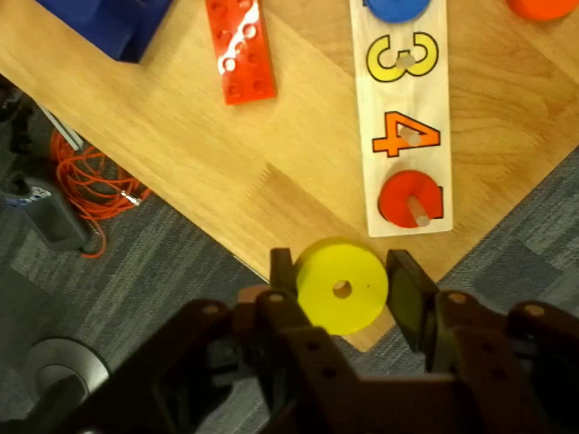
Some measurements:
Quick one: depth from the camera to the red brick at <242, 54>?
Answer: That's 26.8 cm.
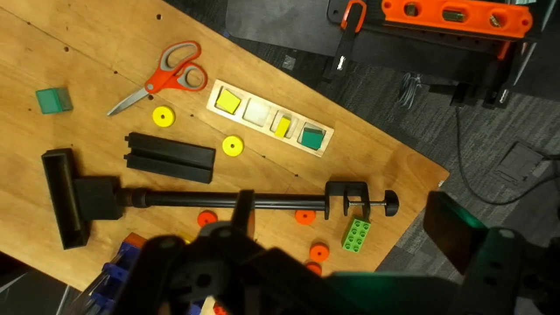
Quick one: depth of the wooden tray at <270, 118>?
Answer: That's 54.1 cm.
